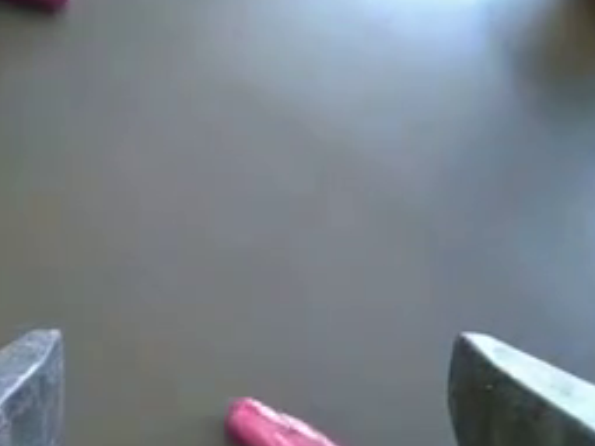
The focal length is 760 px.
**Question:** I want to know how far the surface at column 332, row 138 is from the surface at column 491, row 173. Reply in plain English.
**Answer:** Measured in 3D, the distance from the surface at column 332, row 138 to the surface at column 491, row 173 is 2.8 inches.

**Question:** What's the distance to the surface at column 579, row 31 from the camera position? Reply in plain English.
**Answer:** The surface at column 579, row 31 appears at a camera distance of 15.8 inches.

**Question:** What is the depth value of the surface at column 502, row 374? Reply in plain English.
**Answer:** The camera's distance to the surface at column 502, row 374 comes out to 3.8 inches.

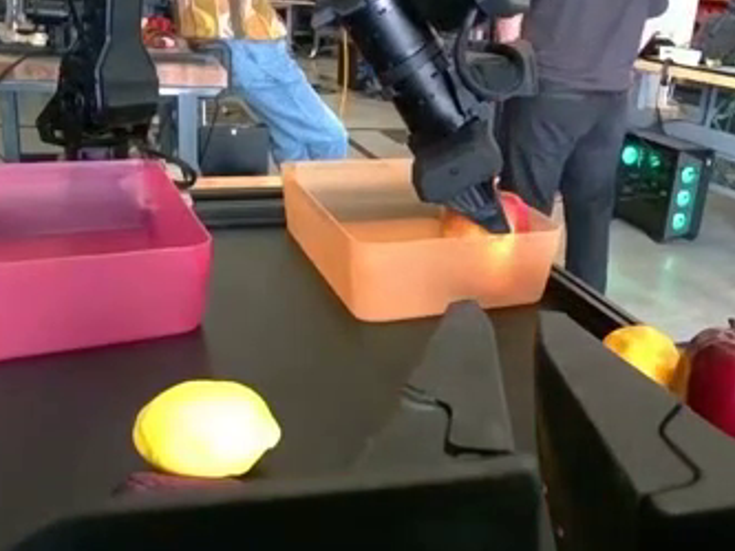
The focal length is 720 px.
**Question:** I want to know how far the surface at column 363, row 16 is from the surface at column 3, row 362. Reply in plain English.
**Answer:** Measured in 3D, the distance from the surface at column 363, row 16 to the surface at column 3, row 362 is 12.8 inches.

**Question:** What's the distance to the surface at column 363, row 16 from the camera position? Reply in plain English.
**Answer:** The surface at column 363, row 16 appears at a camera distance of 19.7 inches.

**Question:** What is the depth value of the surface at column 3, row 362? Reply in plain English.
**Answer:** The camera's distance to the surface at column 3, row 362 comes out to 19.0 inches.

